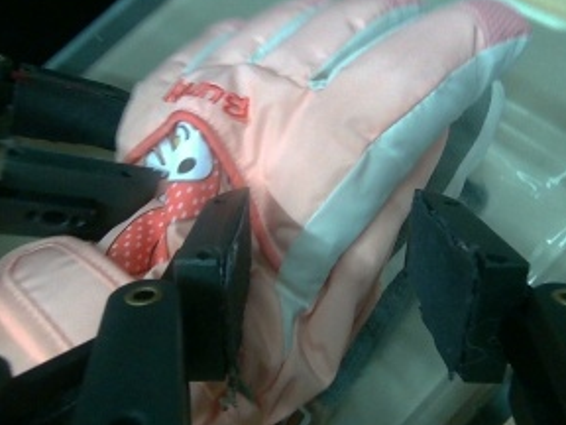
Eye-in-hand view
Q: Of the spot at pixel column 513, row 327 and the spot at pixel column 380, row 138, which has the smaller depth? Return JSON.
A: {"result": "spot at pixel column 513, row 327"}
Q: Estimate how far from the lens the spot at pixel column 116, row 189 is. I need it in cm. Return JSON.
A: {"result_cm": 10.0}
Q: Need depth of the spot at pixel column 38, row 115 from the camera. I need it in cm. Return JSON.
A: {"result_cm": 14.4}
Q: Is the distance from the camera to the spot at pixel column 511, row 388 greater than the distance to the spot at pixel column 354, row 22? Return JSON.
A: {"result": false}
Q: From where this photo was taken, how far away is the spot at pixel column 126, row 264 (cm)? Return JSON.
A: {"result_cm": 9.9}
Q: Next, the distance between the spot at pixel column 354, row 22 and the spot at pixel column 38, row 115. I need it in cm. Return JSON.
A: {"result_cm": 10.8}
